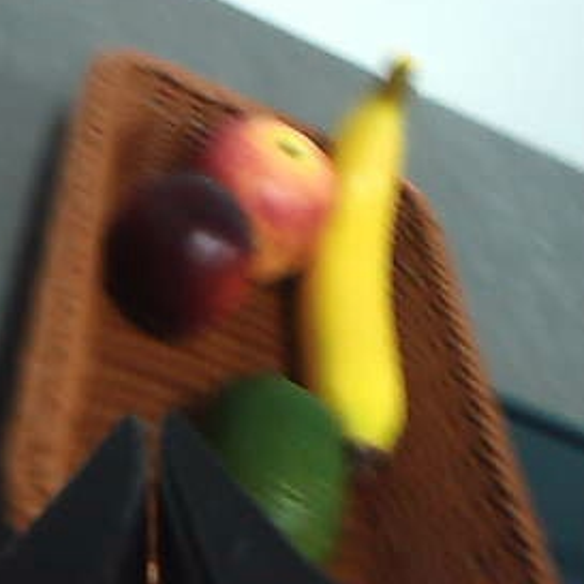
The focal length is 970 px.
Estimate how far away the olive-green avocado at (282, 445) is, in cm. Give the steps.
Real size ≈ 5.6 cm
Opposite edges: (227, 385), (343, 512)
Apparent size = √((343 - 227)² + (512 - 385)²) = 172 px
Depth = focal length · real size / apparent size = 970 · 5.6 / 172 = 31.6 cm
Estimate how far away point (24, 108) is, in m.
0.51
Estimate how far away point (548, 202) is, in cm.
74.7
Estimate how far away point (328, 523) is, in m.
0.31
